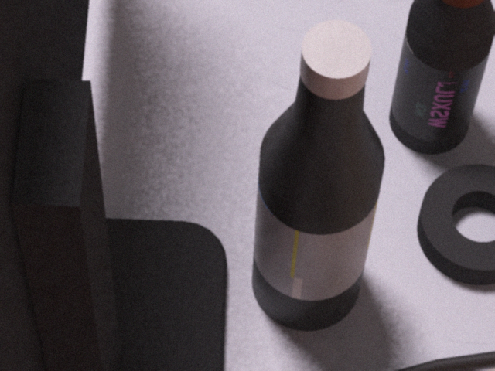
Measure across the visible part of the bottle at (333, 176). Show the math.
True span ≈ 5.9 cm
Opposite edges: (258, 171), (381, 180)
Apparent span = √((381 - 258)² + (180 - 171)²) = 123 px
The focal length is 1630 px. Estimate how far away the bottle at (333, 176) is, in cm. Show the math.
Distance = focal length · true span / apparent span = 1630 · 5.9 / 123 = 78.2 cm
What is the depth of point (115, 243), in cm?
89.4
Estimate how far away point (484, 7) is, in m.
0.83
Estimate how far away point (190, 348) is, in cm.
86.5
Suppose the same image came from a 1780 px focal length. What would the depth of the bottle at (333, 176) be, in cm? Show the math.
Distance = focal length · true span / apparent span = 1780 · 5.9 / 123 = 85.4 cm
